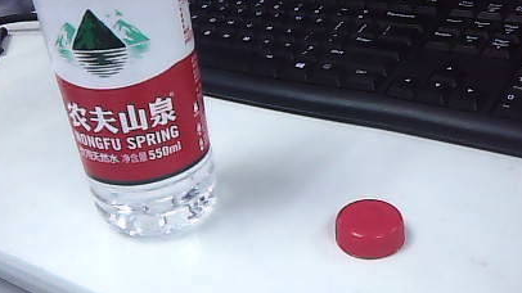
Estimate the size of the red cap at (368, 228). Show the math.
Physical size ≈ 3.0 cm
Opposite edges: (336, 228), (403, 228)
Size in pixels = 403 - 336 = 67 px
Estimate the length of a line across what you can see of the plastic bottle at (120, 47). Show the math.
Physical size ≈ 5.8 cm
Opposite edges: (52, 59), (191, 36)
Size in pixels = √((191 - 52)² + (59 - 36)²) = 141 px
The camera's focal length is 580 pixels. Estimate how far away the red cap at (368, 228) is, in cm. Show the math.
Depth = focal length × physical size / size in pixels = 580 × 3.0 / 67 = 26.0 cm
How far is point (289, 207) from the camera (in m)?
0.303
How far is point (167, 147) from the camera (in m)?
0.265
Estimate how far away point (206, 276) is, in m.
0.267
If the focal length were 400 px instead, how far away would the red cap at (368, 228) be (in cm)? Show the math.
Depth = focal length × physical size / size in pixels = 400 × 3.0 / 67 = 17.9 cm
